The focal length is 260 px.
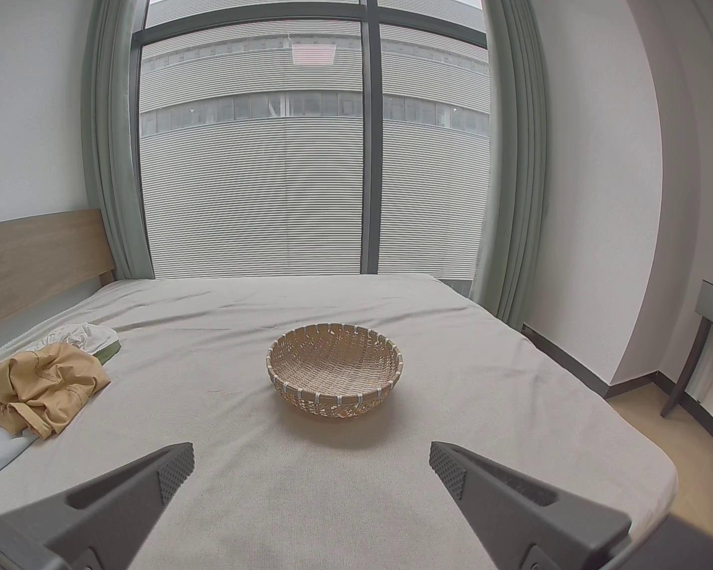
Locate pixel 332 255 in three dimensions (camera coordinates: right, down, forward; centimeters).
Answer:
(-14.5, -18.3, 161.2)

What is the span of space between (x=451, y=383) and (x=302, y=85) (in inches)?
64.96

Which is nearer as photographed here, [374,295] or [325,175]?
[374,295]

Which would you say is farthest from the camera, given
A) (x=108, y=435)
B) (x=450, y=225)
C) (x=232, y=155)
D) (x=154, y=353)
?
(x=450, y=225)

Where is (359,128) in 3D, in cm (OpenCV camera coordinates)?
(4.5, -93.0, 144.7)

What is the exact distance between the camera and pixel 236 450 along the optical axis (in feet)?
1.097

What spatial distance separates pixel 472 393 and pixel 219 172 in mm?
1599

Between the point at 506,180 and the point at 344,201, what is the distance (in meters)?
0.971

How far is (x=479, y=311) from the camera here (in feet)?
3.455

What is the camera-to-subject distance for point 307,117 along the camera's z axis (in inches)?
53.66

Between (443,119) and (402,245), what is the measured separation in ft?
2.591

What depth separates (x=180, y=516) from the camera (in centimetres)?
20.8

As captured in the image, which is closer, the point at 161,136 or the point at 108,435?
the point at 108,435

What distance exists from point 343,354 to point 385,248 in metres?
1.018

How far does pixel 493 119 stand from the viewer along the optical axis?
1.352 metres

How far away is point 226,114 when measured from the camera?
1.250 metres

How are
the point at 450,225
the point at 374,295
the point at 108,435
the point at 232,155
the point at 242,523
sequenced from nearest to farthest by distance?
the point at 242,523 → the point at 108,435 → the point at 374,295 → the point at 232,155 → the point at 450,225

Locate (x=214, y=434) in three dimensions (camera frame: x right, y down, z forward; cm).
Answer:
(-24.2, 25.9, 35.8)

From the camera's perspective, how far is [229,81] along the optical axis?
119.8 cm

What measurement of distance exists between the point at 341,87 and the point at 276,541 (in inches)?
73.71

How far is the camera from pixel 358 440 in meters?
0.386

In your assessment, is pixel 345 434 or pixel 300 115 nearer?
pixel 345 434

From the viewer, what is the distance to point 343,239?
5.254 ft
